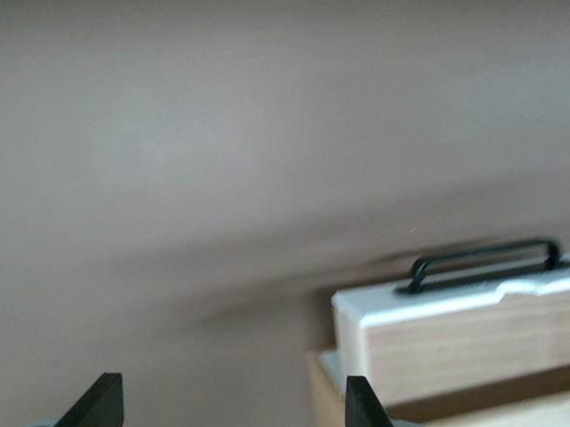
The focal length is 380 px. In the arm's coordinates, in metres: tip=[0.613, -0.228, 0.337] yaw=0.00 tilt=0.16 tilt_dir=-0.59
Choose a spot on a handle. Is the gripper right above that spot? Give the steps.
Handle: pixel (553, 260)
Going straight down, the gripper lands at: (217, 242)
Offset right in the image: about 0.360 m
Offset up in the image: about -0.011 m
Image right, in the arm's axes = (cos(yaw), sin(yaw)) = (cos(0.00), sin(0.00)) = (1.000, 0.000)
Image up, in the arm's axes = (-sin(yaw), cos(yaw)) = (0.000, 1.000)
Move = offset right * image right + offset up * image up = 0.360 * (1.000, 0.000) + (-0.011) * (0.000, 1.000) = (0.360, -0.011) m
New position = tip + move = (0.613, -0.228) + (0.360, -0.011) = (0.973, -0.239) m
Distance to move = sqrt(0.360^2 + (-0.011)^2) = 0.360 m
Lined up (within 0.02 m)? 0.360 >= 0.02, so no
